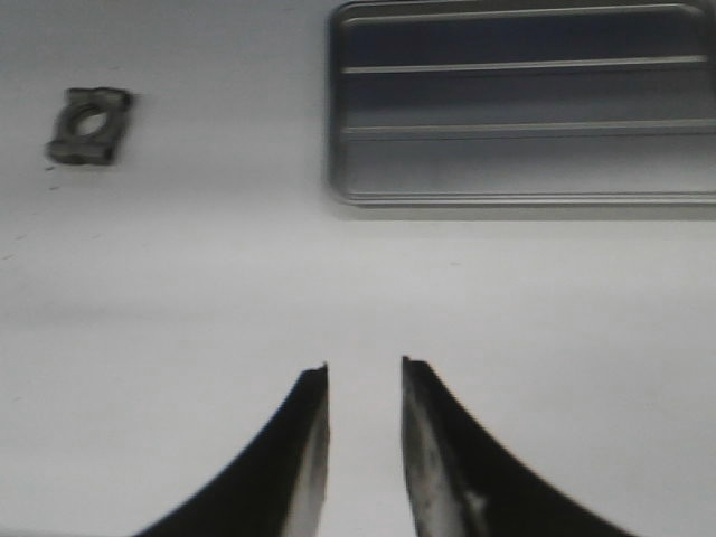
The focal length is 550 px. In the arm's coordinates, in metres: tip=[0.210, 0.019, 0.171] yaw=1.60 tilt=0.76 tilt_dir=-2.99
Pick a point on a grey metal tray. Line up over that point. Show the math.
Grey metal tray: pixel (488, 101)
Going straight down, the gripper lands at: (409, 450)
Error right in the image ≈ 0.059 m
Error up in the image ≈ 0.197 m
Image right, in the arm's axes = (cos(yaw), sin(yaw)) = (cos(1.60), sin(1.60)) = (-0.029, 1.000)
Image up, in the arm's axes = (-sin(yaw), cos(yaw)) = (-1.000, -0.029)
Move = error right * image right + error up * image up = 0.059 * (-0.029, 1.000) + 0.197 * (-1.000, -0.029) = (-0.199, 0.053) m
Goal = tip + move = (0.210, 0.019) + (-0.199, 0.053) = (0.011, 0.072) m
Distance to move = sqrt((-0.199)^2 + 0.053^2) = 0.206 m
Lined up to begin with (within 0.02 m)? 0.206 >= 0.02, so no
